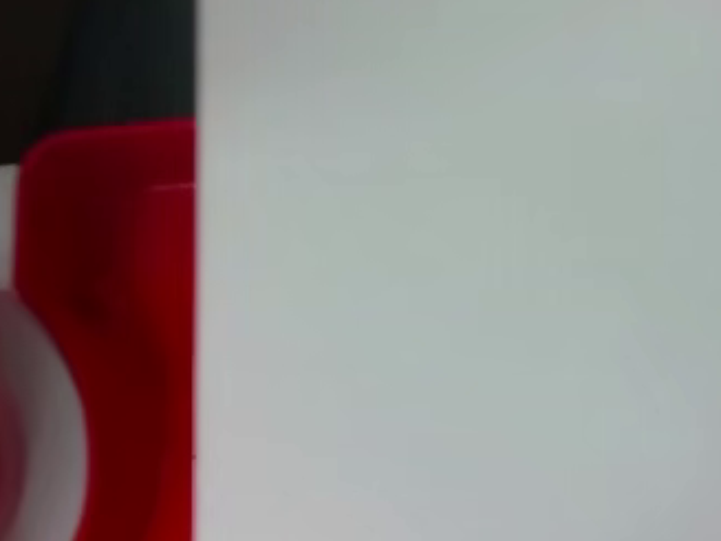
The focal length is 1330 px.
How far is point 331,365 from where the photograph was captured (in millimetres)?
260

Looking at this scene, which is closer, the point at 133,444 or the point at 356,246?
the point at 356,246

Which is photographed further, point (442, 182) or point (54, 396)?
point (54, 396)

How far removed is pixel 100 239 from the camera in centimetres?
91.0

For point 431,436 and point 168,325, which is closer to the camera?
point 431,436

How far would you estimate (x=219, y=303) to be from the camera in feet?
0.884

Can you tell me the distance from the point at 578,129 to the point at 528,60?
1.8 centimetres

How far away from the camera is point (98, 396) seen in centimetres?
82.9

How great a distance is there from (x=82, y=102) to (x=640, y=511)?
3.124ft

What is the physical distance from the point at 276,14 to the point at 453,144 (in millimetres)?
48

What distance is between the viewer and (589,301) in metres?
0.250

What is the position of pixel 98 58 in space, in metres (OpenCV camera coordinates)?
(-0.217, -0.177, 1.139)

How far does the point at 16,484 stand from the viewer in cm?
77.6

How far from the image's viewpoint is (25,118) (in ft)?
3.523

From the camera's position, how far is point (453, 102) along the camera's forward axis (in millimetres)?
266

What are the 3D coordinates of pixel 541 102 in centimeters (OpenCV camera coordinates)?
(3.6, -3.3, 26.1)

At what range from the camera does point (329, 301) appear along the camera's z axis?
0.864 ft

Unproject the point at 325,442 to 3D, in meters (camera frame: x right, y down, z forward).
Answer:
(-0.007, 0.033, 0.257)

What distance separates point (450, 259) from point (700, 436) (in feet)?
0.191

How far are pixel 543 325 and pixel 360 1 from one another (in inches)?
3.09

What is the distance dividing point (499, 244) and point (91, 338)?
2.045 ft
